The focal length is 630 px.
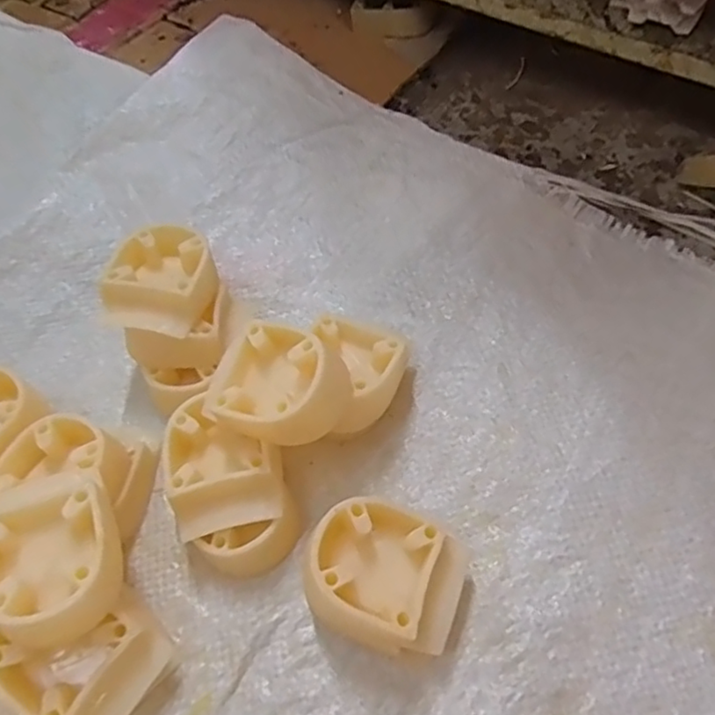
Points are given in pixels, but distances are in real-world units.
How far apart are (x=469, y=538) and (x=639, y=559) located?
0.07m

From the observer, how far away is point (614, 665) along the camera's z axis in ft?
0.82

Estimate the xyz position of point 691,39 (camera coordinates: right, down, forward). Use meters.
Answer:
(0.190, -0.181, 0.358)

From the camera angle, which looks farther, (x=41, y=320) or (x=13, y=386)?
(x=41, y=320)

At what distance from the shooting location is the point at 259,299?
351 mm

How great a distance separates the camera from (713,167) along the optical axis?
0.35 metres

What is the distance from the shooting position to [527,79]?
440 mm

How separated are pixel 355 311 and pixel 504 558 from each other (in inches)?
5.87

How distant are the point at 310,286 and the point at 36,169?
209 millimetres

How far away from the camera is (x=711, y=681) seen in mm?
244

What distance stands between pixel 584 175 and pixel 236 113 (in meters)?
0.22

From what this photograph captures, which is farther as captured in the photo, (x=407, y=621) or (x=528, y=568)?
(x=528, y=568)

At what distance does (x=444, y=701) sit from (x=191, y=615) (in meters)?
0.11

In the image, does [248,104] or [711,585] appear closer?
[711,585]

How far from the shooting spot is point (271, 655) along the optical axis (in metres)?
0.26

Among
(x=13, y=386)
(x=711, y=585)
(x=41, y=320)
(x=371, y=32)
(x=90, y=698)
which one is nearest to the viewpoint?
(x=90, y=698)

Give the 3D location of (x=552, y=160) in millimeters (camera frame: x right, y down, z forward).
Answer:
(123, -124, 398)

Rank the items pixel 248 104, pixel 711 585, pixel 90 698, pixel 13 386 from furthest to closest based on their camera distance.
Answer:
pixel 248 104, pixel 13 386, pixel 711 585, pixel 90 698

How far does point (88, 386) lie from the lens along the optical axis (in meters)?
0.33

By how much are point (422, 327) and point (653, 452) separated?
12.7cm

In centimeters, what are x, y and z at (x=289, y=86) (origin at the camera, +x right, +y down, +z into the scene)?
(-4.4, -17.3, 40.3)

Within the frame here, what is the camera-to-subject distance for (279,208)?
0.37 metres

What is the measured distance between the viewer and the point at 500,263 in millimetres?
355
